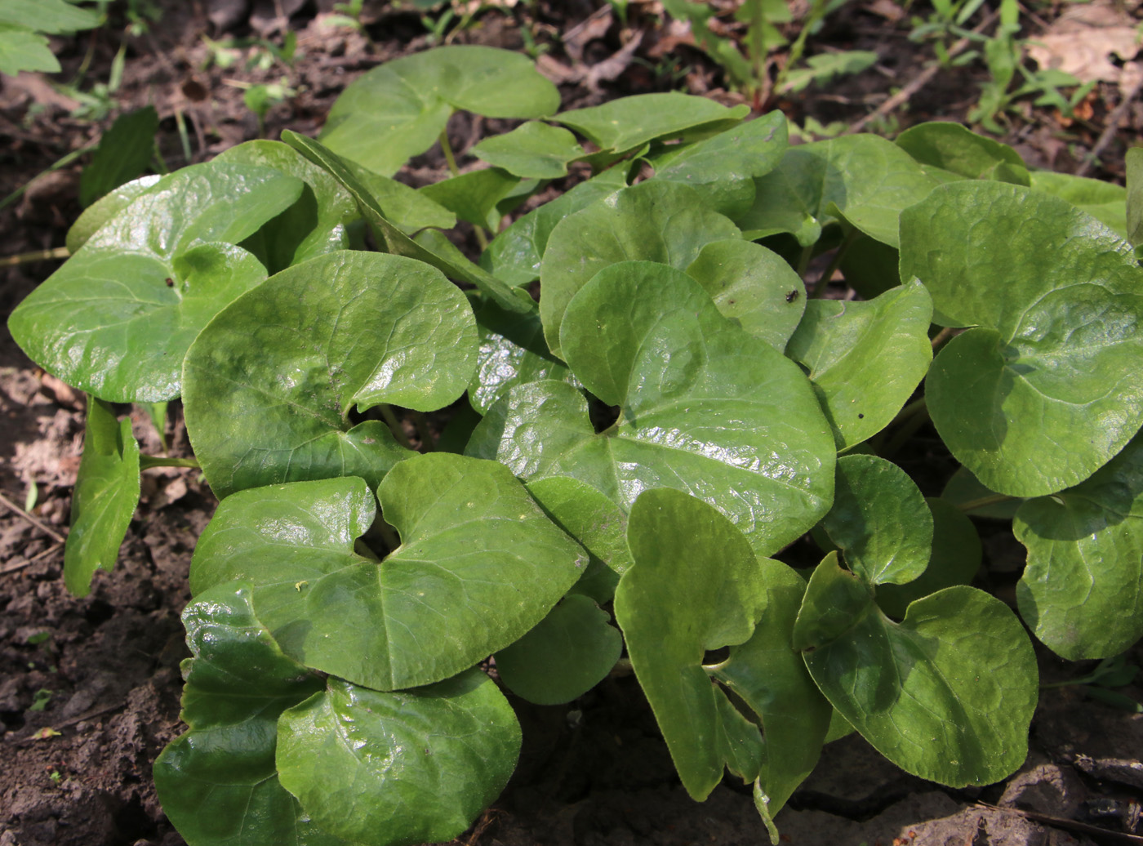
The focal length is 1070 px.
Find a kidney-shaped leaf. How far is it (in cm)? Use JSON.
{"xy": [403, 594], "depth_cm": 30.6}
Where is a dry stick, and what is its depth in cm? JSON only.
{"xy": [920, 77], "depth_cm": 61.0}
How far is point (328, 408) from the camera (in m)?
0.34
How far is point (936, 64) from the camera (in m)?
0.61
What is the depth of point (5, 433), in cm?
47.3
